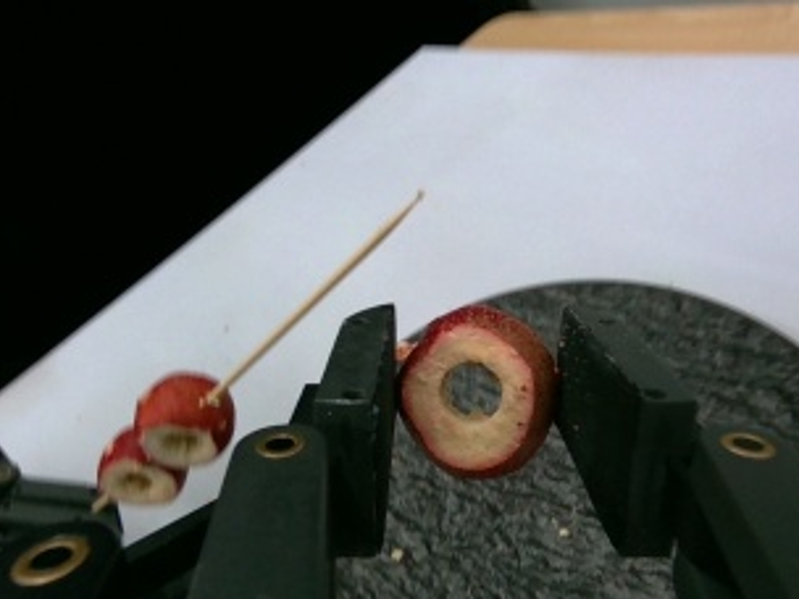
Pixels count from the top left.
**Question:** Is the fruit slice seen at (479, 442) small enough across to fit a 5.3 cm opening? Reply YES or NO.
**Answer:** YES.

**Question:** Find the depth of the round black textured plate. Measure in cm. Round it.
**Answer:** 19 cm.

